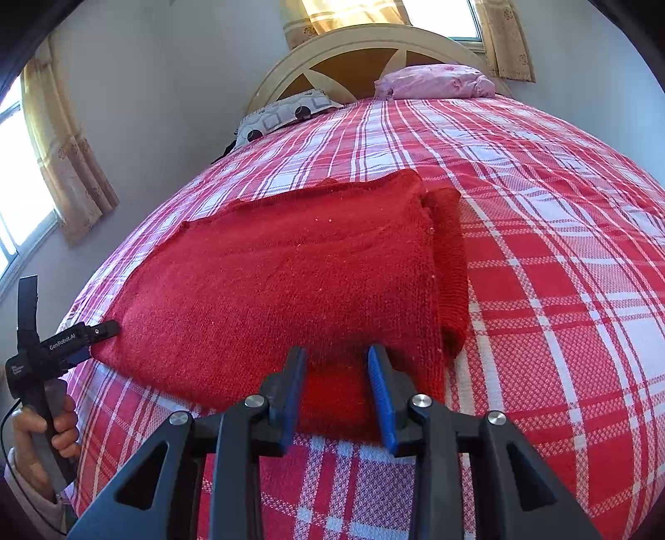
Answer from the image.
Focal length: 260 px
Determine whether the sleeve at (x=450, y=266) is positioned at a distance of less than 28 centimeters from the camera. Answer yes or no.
yes
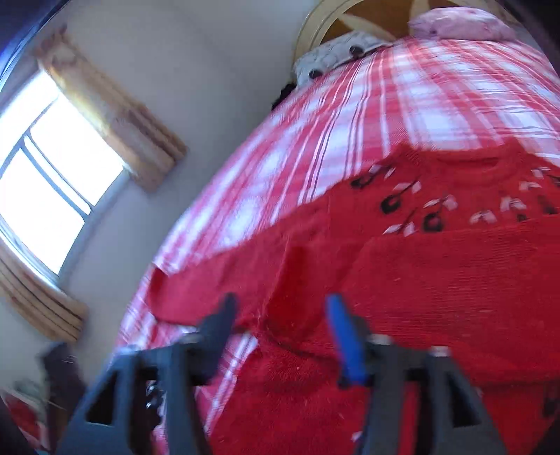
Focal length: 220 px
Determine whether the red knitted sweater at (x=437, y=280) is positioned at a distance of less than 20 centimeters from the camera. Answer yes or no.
yes
